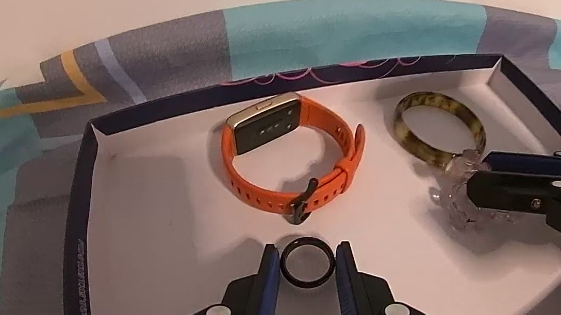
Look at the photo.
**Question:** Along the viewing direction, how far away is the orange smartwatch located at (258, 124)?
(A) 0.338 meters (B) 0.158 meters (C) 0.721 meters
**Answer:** (B) 0.158 meters

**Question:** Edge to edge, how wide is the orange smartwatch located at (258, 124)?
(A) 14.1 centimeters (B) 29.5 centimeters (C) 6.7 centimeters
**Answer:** (C) 6.7 centimeters

